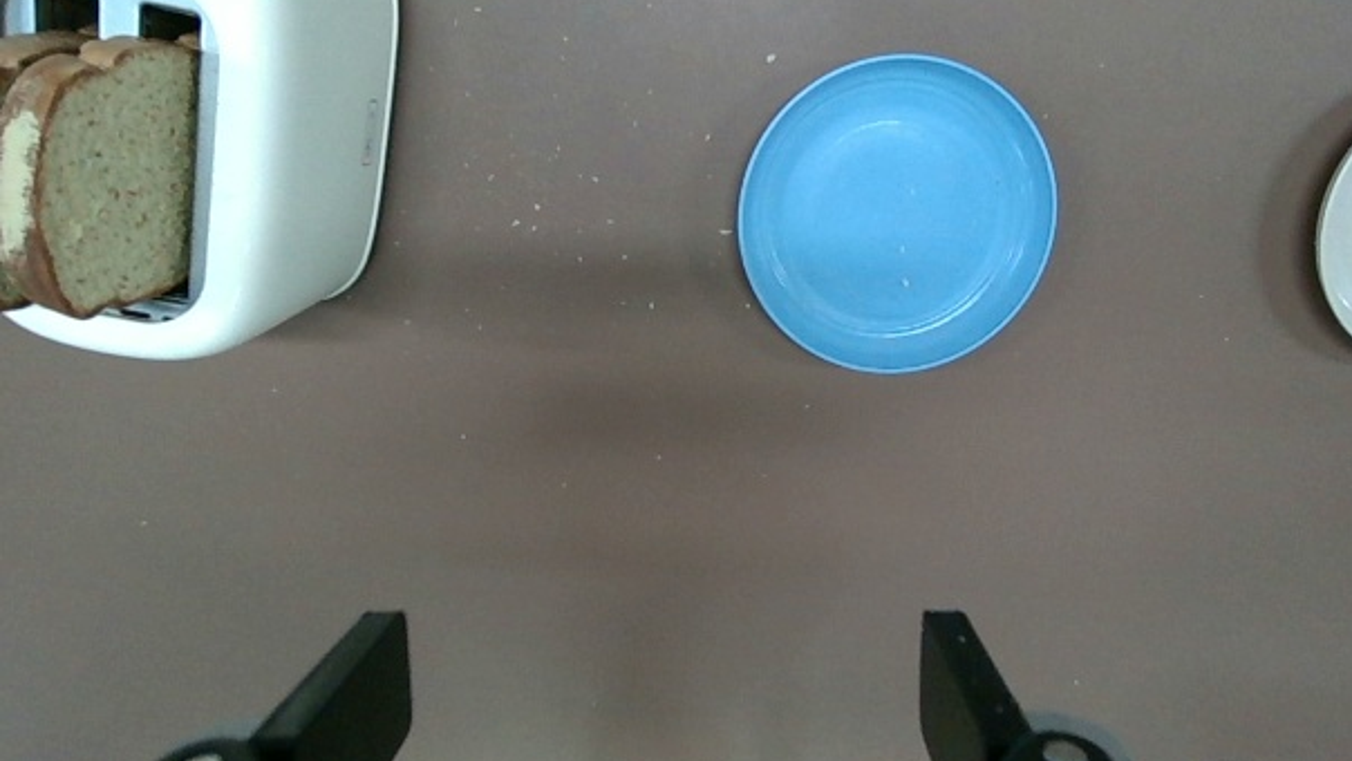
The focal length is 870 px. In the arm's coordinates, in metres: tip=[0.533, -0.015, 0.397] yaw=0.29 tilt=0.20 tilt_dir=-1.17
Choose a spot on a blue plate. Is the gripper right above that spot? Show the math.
Blue plate: pixel (898, 191)
Going straight down, the gripper lands at: (691, 221)
Gap right in the image ≈ 0.131 m
Gap up in the image ≈ 0.017 m
Image right, in the arm's axes = (cos(yaw), sin(yaw)) = (cos(0.29), sin(0.29)) = (0.958, 0.286)
Image up, in the arm's axes = (-sin(yaw), cos(yaw)) = (-0.286, 0.958)
Move = gap right × image right + gap up × image up = 0.131 × (0.958, 0.286) + 0.017 × (-0.286, 0.958) = (0.121, 0.054) m
Goal = tip + move = (0.533, -0.015) + (0.121, 0.054) = (0.654, 0.039) m
Distance to move = √(0.121² + 0.054²) = 0.133 m
Lined up (within 0.02 m)? 0.133 ≥ 0.02, so no
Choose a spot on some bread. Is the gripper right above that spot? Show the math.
Bread: pixel (97, 124)
Going straight down, the gripper lands at: (691, 221)
Gap right in the image ≈ -0.222 m
Gap up in the image ≈ 0.083 m
Image right, in the arm's axes = (cos(yaw), sin(yaw)) = (cos(0.29), sin(0.29)) = (0.958, 0.286)
Image up, in the arm's axes = (-sin(yaw), cos(yaw)) = (-0.286, 0.958)
Move = gap right × image right + gap up × image up = -0.222 × (0.958, 0.286) + 0.083 × (-0.286, 0.958) = (-0.236, 0.016) m
Goal = tip + move = (0.533, -0.015) + (-0.236, 0.016) = (0.297, 0.001) m
Distance to move = √((-0.236)² + 0.016²) = 0.237 m
Lined up (within 0.02 m)? 0.237 ≥ 0.02, so no
